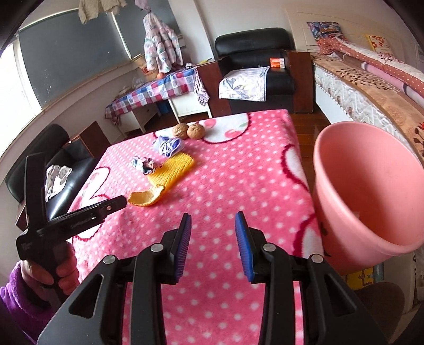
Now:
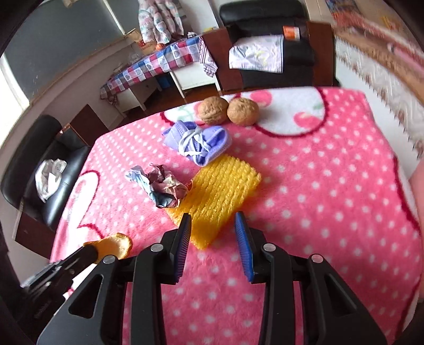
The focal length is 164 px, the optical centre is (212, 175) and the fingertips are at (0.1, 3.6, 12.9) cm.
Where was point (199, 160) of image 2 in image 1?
[167, 154]
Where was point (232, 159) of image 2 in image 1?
[183, 154]
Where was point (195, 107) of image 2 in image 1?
[172, 129]
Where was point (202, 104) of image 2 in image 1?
[175, 127]
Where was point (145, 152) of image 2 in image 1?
[142, 154]
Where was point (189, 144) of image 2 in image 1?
[164, 147]
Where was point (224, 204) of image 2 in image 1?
[174, 172]
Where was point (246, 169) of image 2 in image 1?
[187, 157]
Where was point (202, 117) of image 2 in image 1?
[174, 135]
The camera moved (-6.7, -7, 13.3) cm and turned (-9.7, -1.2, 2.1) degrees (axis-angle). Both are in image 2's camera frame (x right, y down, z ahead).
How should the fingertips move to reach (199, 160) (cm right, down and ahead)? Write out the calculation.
In image 1: (167, 154)
Lens distortion: small
With the camera's turn undone = (167, 154) rotated by (9.7, 1.2, -2.1) degrees = (168, 127)
Parallax in y = 127 − 160 = -33 px
Pixels from centre = 127 − 175 = -48 px
Depth = (focal length × move down − pixels from centre × move ahead) ÷ parallax = (164 × (-7) − (-48) × 13.3) ÷ (-33) = (-1148 − (-638.4)) ÷ (-33) = -509.6 ÷ (-33) = 15.4 cm
Right of the camera = (x − centre x) × depth ÷ focal length = (199 − 212) × 15.4 ÷ 164 = -1.2 cm
Down from the camera = (y − centre y) × depth ÷ focal length = (160 − 175) × 15.4 ÷ 164 = -1.4 cm
Offset = (right, down, depth) − fingertips = (-1.2, -1.4, 15.4) − (0.1, 3.6, 12.9) = (-1.3, -5.0, 2.5) cm
If I closed now, would that point be between the fingertips? no
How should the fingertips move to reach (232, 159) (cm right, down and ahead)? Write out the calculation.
In image 1: (183, 154)
Lens distortion: small
With the camera's turn undone = (183, 154) rotated by (9.7, 1.2, -2.1) degrees = (184, 126)
Parallax in x = 184 − 232 = -48 px
Pixels from centre = 184 − 212 = -28 px
Depth = (focal length × move right − pixels from centre × move ahead) ÷ parallax = (164 × (-6.7) − (-28) × 13.3) ÷ (-48) = (-1098.8 − (-372.4)) ÷ (-48) = -726.4 ÷ (-48) = 15.1 cm
Right of the camera = (x − centre x) × depth ÷ focal length = (232 − 212) × 15.1 ÷ 164 = 1.8 cm
Down from the camera = (y − centre y) × depth ÷ focal length = (159 − 175) × 15.1 ÷ 164 = -1.5 cm
Offset = (right, down, depth) − fingertips = (1.8, -1.5, 15.1) − (0.1, 3.6, 12.9) = (1.7, -5.1, 2.2) cm
If I closed now, would that point be between the fingertips? no
